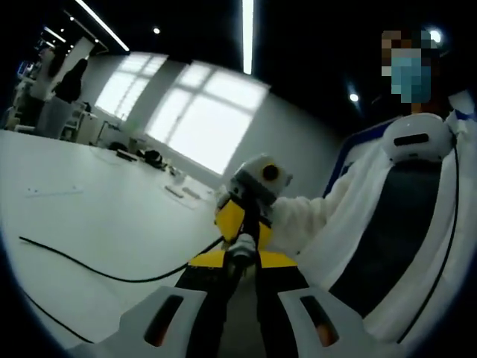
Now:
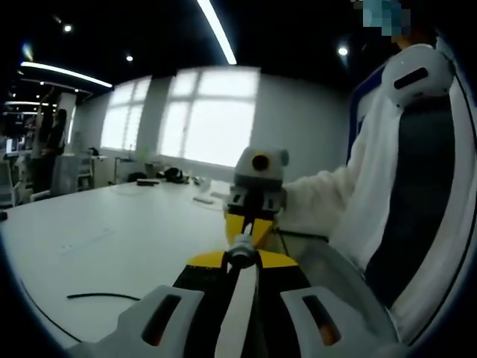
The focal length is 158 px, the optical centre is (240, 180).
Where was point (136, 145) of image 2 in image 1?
[128, 116]
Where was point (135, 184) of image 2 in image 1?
[114, 153]
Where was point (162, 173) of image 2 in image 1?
[143, 152]
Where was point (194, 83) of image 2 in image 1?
[204, 79]
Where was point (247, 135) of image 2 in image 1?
[235, 144]
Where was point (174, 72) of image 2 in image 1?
[189, 61]
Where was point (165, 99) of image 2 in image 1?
[171, 83]
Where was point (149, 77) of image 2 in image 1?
[165, 57]
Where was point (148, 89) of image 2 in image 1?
[160, 68]
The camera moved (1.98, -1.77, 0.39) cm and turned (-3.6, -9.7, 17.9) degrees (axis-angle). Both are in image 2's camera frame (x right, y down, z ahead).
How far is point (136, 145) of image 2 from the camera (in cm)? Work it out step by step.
Match in image 1: (128, 116)
Lens distortion: too large to triangulate
Depth by eye ~ 271.5 cm
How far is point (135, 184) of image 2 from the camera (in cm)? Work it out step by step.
Match in image 1: (114, 153)
Lens distortion: too large to triangulate
Depth by eye ~ 117.7 cm
